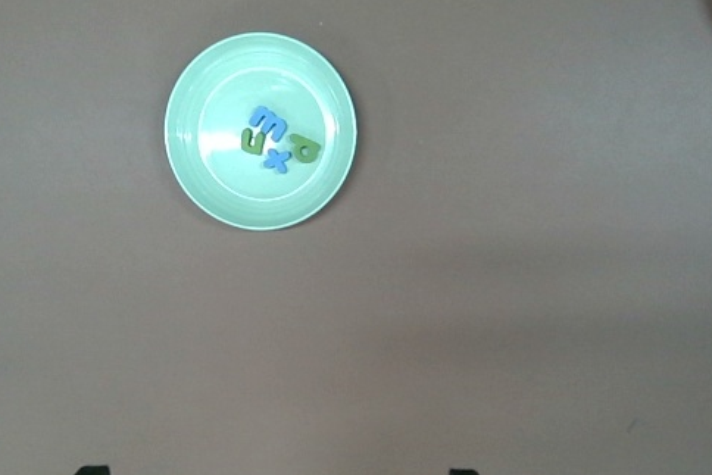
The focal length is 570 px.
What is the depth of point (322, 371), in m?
0.656
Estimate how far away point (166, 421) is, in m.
0.673
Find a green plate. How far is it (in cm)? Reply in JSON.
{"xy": [209, 161], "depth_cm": 61.7}
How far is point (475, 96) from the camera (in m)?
0.599
